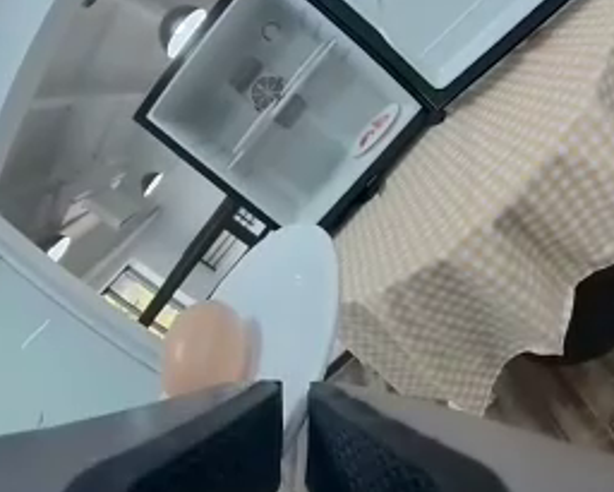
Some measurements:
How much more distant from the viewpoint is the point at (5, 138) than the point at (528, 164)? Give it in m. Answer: about 1.12 m
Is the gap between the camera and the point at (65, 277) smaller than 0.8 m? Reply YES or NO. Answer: NO
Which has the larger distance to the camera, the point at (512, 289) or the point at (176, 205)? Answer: the point at (176, 205)
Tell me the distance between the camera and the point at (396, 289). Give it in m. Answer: about 0.50 m
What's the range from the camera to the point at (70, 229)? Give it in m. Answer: about 4.46 m
